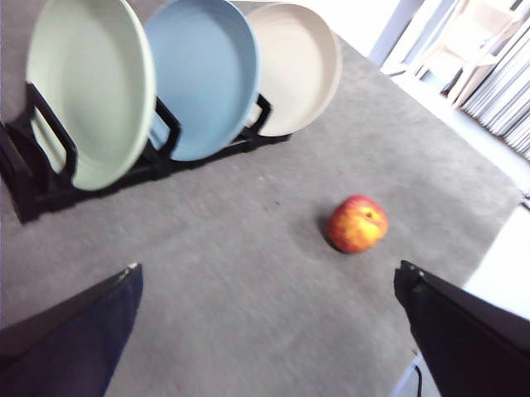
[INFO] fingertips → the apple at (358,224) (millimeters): 357
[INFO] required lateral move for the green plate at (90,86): left
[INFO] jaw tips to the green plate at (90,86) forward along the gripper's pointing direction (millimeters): 305
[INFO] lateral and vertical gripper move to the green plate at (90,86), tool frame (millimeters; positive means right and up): (-192, 43)
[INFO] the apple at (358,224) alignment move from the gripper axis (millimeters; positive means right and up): (110, -123)
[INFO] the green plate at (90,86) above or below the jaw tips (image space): above
